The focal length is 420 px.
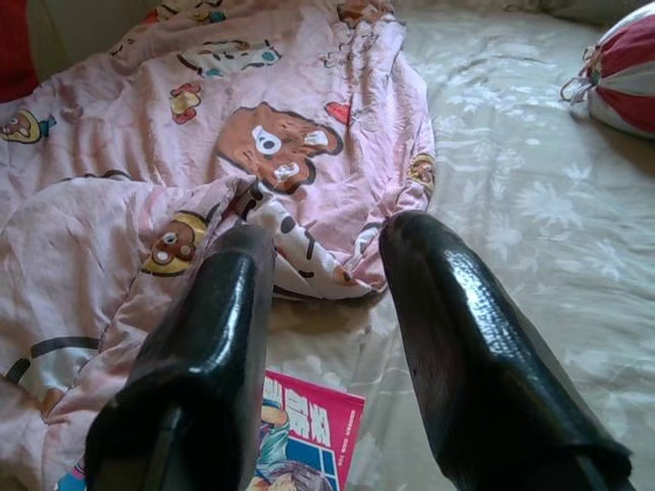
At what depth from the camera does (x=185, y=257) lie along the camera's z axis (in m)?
0.404

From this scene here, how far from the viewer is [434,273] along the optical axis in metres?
0.069

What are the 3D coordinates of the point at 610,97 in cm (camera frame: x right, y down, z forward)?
(46.4, -23.9, 66.8)

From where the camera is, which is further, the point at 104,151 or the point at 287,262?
the point at 104,151

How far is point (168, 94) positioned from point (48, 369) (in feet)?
1.672

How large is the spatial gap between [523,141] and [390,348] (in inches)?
18.14

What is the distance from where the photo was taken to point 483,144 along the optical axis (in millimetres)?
668

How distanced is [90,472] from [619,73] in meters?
0.820

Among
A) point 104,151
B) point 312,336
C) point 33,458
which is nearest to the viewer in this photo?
point 33,458

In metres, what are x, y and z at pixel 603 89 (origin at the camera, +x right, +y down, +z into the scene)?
(0.456, -0.255, 0.674)

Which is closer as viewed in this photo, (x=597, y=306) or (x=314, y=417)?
(x=314, y=417)

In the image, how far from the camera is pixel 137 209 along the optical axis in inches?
16.66

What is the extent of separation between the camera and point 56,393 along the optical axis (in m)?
0.347

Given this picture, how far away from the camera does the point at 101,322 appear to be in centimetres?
37.6

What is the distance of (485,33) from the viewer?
38.96 inches

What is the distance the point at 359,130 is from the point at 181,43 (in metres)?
0.478

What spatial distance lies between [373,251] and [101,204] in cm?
28.7

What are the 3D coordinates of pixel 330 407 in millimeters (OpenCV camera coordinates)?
(3, 144, 363)

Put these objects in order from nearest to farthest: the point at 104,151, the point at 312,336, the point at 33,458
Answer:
the point at 33,458, the point at 312,336, the point at 104,151

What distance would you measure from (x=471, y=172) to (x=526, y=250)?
0.159 metres

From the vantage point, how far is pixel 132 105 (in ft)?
2.246

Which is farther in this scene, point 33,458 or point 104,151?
point 104,151

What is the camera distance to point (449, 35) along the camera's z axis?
0.980m
